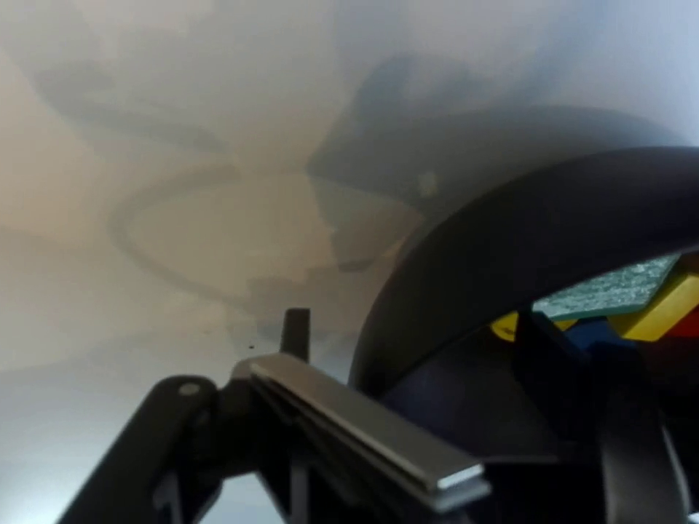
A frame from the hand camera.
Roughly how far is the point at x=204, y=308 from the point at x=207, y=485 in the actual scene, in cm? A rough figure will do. Approximately 9 cm.
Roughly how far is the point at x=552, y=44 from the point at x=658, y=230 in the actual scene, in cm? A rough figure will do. Approximately 6 cm.
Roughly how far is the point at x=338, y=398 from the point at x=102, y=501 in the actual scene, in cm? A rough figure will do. Approximately 4 cm.
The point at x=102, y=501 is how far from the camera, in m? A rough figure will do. About 0.08 m from the camera.
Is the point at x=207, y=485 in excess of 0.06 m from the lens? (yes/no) Yes
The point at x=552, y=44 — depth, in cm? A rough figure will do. Roughly 13 cm.
